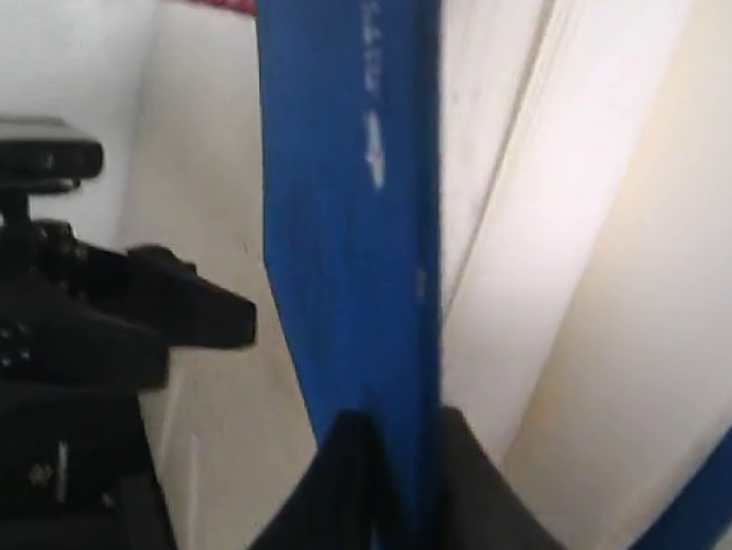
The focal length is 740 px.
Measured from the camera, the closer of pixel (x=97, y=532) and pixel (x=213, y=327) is pixel (x=213, y=327).
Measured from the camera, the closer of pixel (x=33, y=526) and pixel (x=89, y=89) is pixel (x=33, y=526).
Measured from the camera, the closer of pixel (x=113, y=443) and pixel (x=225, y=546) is pixel (x=225, y=546).
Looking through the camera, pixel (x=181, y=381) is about 597mm away.
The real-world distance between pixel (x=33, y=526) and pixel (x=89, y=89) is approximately 529mm.
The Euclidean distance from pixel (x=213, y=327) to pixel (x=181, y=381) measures 306mm.
